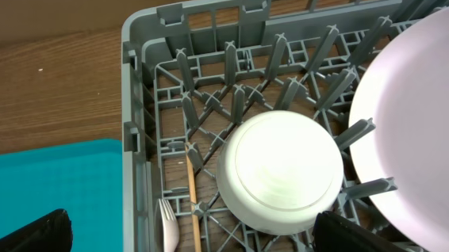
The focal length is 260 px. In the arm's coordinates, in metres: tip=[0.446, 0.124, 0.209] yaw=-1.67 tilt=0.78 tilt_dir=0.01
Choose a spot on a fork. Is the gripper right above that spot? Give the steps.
Fork: at (169, 234)
Going straight down, the gripper lands at: (213, 223)
Gap right in the image ~ -0.045 m
Gap up in the image ~ -0.011 m
Image right, in the arm's axes = (cos(yaw), sin(yaw)) = (cos(-1.67), sin(-1.67)) = (-0.099, -0.995)
Image up, in the arm's axes = (-sin(yaw), cos(yaw)) = (0.995, -0.099)
Move = gap right * image right + gap up * image up = -0.045 * (-0.099, -0.995) + (-0.011) * (0.995, -0.099) = (-0.006, 0.046) m
Target = tip + move = (0.446, 0.124) + (-0.006, 0.046) = (0.440, 0.170) m
Length of the move = sqrt((-0.006)**2 + 0.046**2) = 0.046 m
Lined up (within 0.02 m)? 0.046 >= 0.02, so no
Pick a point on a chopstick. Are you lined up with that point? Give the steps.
Chopstick: at (194, 202)
Going straight down, the gripper lands at: (213, 223)
Gap right in the image ~ -0.021 m
Gap up in the image ~ 0.022 m
Image right, in the arm's axes = (cos(yaw), sin(yaw)) = (cos(-1.67), sin(-1.67)) = (-0.099, -0.995)
Image up, in the arm's axes = (-sin(yaw), cos(yaw)) = (0.995, -0.099)
Move = gap right * image right + gap up * image up = -0.021 * (-0.099, -0.995) + 0.022 * (0.995, -0.099) = (0.024, 0.019) m
Target = tip + move = (0.446, 0.124) + (0.024, 0.019) = (0.470, 0.143) m
Length of the move = sqrt(0.024**2 + 0.019**2) = 0.031 m
Lined up (within 0.02 m)? 0.031 >= 0.02, so no
